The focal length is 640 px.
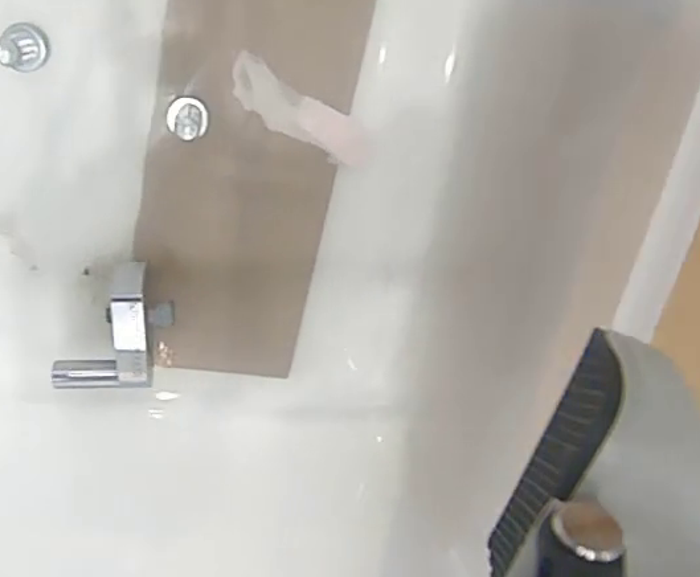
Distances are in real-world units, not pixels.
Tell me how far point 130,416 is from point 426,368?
0.364 ft

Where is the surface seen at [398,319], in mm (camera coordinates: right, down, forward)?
(19, 11, 238)

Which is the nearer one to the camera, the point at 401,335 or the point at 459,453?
the point at 459,453

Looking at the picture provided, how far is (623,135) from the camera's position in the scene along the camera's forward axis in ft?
0.462

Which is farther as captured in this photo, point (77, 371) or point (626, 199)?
point (77, 371)

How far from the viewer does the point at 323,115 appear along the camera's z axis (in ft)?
0.663

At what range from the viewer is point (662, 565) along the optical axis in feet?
0.289

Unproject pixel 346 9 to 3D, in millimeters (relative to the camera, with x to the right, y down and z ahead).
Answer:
(0, -80, 191)

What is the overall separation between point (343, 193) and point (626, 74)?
92mm

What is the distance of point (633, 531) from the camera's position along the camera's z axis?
90 mm

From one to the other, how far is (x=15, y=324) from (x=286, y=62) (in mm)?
124

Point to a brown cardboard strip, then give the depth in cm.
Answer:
(278, 65), 19.2 cm

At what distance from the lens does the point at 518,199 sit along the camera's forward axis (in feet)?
0.597

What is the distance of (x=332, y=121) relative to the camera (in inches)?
8.01

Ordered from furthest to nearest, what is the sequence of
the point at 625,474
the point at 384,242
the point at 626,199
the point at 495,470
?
1. the point at 384,242
2. the point at 495,470
3. the point at 626,199
4. the point at 625,474

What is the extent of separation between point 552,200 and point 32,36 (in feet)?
0.476

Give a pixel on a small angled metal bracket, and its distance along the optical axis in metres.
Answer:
[129, 332], 0.193 metres

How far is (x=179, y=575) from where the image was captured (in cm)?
17.4

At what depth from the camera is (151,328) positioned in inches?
8.43
